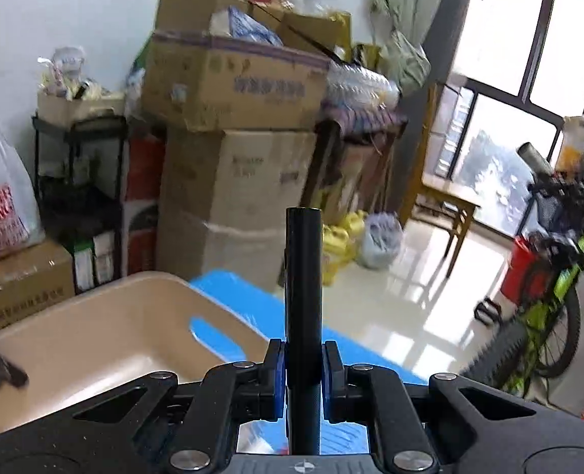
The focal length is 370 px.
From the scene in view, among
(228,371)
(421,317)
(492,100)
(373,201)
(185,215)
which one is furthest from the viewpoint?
(492,100)

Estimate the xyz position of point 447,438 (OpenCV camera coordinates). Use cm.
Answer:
(3.4, 4.3, 6.9)

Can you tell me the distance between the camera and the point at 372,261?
180.3 centimetres

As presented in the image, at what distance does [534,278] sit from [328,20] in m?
1.293

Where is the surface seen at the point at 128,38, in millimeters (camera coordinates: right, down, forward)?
(-618, -763, 1201)

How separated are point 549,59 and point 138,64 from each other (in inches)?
112.30

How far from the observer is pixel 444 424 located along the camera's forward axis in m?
0.073

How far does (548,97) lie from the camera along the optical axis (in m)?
2.324

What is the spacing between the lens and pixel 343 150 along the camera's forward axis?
1.484 meters

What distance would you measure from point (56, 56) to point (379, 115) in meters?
1.198

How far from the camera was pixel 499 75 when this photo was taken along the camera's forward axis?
8.184 ft

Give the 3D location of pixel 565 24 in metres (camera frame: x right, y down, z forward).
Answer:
(2.103, -1.735, 2.041)

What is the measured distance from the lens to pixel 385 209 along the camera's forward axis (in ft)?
7.277

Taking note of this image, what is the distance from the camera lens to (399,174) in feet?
7.000

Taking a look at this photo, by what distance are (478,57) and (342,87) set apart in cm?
210.7

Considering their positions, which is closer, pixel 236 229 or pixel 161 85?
pixel 161 85

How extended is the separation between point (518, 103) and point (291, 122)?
2.355 m

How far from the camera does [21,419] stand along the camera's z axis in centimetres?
29.0

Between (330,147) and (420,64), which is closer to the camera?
(330,147)

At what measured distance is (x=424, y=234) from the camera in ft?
8.126

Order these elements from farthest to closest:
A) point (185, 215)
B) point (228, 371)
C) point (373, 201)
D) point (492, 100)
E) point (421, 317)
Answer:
point (492, 100) → point (373, 201) → point (421, 317) → point (185, 215) → point (228, 371)

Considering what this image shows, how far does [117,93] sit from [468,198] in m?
1.679
